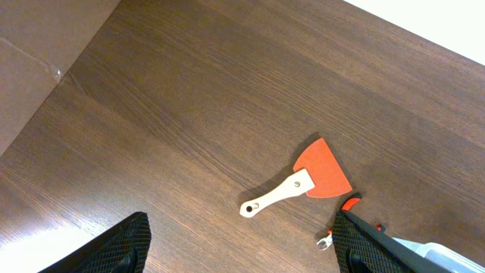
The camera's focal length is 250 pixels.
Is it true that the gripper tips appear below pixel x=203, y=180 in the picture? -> Yes
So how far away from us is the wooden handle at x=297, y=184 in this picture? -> 41.2 centimeters
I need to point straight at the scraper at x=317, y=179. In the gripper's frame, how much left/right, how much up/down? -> 12.3 centimeters to the right, 17.3 centimeters down
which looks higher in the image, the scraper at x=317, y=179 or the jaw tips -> The scraper at x=317, y=179
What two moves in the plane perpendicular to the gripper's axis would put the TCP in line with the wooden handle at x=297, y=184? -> 9.0 centimeters to the right, 18.0 centimeters down
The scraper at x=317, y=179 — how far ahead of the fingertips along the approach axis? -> 27.0 centimeters
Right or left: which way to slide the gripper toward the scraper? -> Right
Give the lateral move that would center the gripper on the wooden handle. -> 9.0 centimeters to the right
